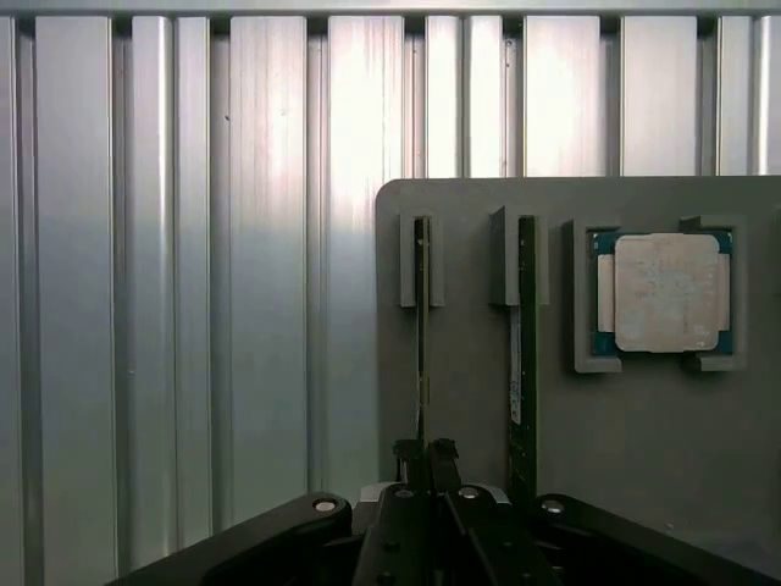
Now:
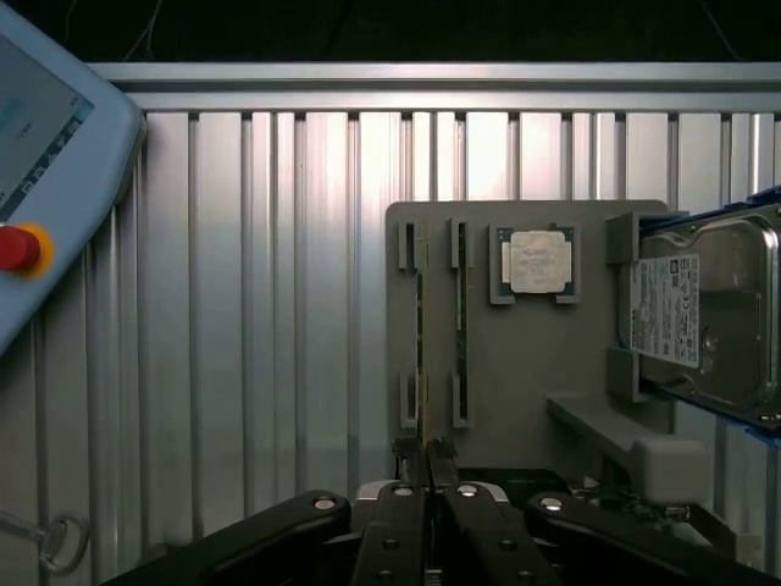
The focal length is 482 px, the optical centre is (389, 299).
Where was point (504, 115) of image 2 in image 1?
[593, 21]
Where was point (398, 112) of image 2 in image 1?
[399, 17]
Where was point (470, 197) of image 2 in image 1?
[530, 169]
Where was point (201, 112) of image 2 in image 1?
[40, 16]
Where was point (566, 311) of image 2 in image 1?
[716, 385]
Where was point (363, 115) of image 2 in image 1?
[334, 21]
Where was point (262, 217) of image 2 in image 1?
[152, 204]
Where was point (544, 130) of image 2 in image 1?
[666, 47]
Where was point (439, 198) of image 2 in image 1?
[474, 171]
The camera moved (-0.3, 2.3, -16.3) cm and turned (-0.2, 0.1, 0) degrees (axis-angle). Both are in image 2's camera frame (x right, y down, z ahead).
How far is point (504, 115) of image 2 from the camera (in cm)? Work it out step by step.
Same point in image 1: (593, 21)
Lens distortion: small
Without the rotation = (593, 21) rotated by (0.2, -0.1, 0) degrees = (592, 19)
Disparity in y = 19 - 115 = -96 px
Pixels from centre = 19 - 299 = -280 px
Depth = (focal length * move down - pixels from centre * move ahead) / disparity = (482 * 2.3 - (-280) * (-16.3)) / (-96) = (1108.6 - 4564) / (-96) = -3455.4 / (-96) = 36.0 cm
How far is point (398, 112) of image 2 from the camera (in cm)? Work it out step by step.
Same point in image 1: (399, 17)
Lens distortion: small
Without the rotation = (399, 17) rotated by (0.2, -0.1, 0) degrees = (398, 15)
Disparity in y = 15 - 112 = -97 px
Pixels from centre = 15 - 299 = -284 px
Depth = (focal length * move down - pixels from centre * move ahead) / disparity = (482 * 2.3 - (-284) * (-16.3)) / (-97) = (1108.6 - 4629.2) / (-97) = -3520.6 / (-97) = 36.3 cm
